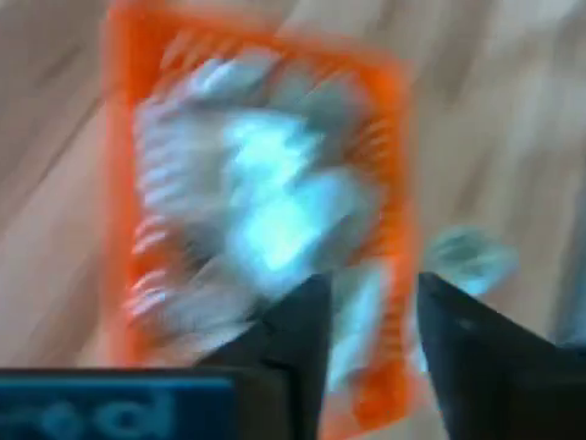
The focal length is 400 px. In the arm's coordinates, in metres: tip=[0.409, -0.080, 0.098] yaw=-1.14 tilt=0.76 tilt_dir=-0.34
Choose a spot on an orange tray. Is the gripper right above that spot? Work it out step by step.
Orange tray: pixel (162, 38)
Going straight down, the gripper lands at: (254, 292)
Error right in the image ≈ -0.051 m
Error up in the image ≈ 0.112 m
Image right, in the arm's axes = (cos(yaw), sin(yaw)) = (cos(-1.14), sin(-1.14)) = (0.418, -0.909)
Image up, in the arm's axes = (-sin(yaw), cos(yaw)) = (0.909, 0.418)
Move = error right × image right + error up × image up = -0.051 × (0.418, -0.909) + 0.112 × (0.909, 0.418) = (0.080, 0.093) m
Goal = tip + move = (0.409, -0.080) + (0.080, 0.093) = (0.489, 0.013) m
Distance to move = √(0.080² + 0.093²) = 0.123 m
Lined up (within 0.02 m)? 0.123 ≥ 0.02, so no
